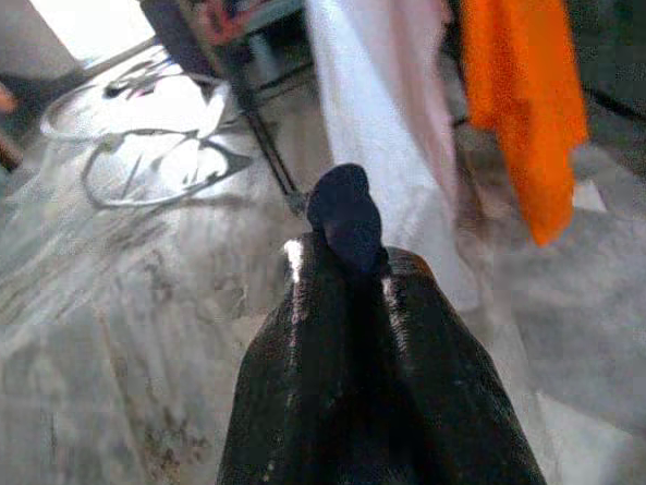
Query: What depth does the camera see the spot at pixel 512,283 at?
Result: 86.6 cm
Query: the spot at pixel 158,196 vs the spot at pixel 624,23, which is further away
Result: the spot at pixel 158,196
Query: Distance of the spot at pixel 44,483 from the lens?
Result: 88.8 cm
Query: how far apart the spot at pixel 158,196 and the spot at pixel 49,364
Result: 59.9 cm
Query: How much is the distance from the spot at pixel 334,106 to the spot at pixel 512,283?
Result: 55.8 cm
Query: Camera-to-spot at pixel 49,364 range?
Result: 110.3 cm
